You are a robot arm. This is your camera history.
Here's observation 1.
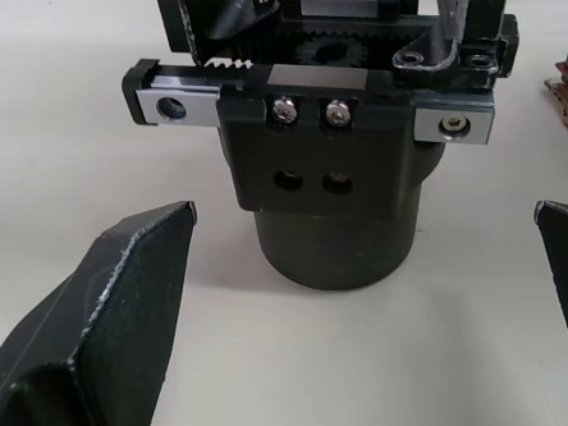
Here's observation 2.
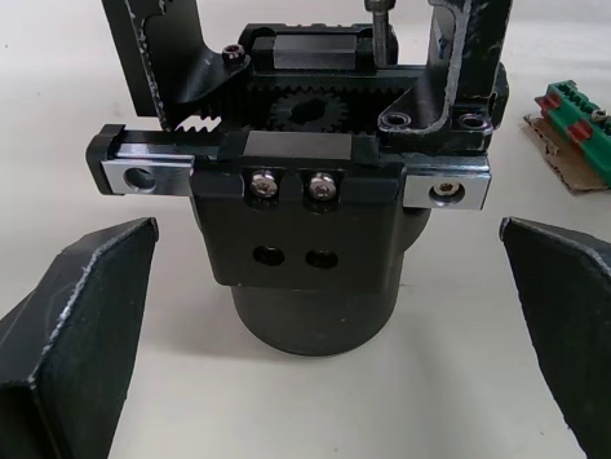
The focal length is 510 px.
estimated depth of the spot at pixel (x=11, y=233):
164 millimeters
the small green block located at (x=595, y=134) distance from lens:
171 millimeters
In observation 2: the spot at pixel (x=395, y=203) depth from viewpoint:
83 millimeters
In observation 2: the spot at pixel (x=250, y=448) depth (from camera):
119 millimeters
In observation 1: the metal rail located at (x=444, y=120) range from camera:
94 millimeters
